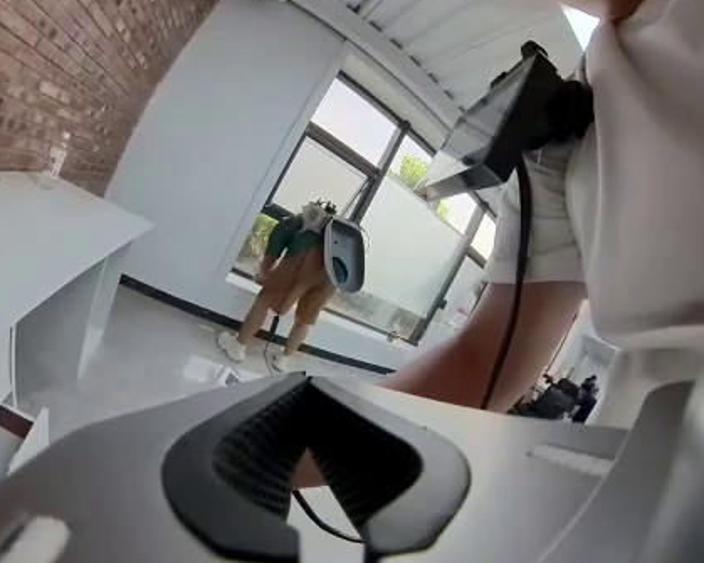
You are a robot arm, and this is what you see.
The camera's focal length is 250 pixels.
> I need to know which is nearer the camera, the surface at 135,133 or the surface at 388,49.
That would be the surface at 135,133.
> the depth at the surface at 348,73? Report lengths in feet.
Around 6.8 ft.
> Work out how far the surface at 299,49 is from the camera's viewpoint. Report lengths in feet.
5.3 ft from the camera.
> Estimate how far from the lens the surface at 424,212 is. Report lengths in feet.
Somewhere near 10.1 ft.
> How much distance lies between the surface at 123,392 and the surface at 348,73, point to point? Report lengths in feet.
Close to 10.3 ft.
